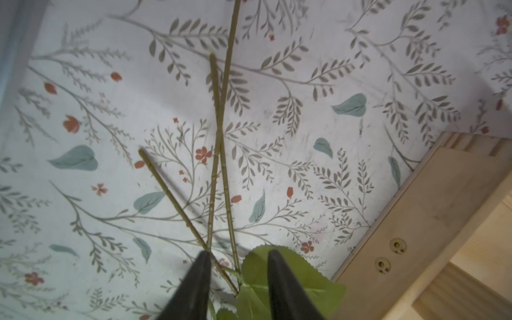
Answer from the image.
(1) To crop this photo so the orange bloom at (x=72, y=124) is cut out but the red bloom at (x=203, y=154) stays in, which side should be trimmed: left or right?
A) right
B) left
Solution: B
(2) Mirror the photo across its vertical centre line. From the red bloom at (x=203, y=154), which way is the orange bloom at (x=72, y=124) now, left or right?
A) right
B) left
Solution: A
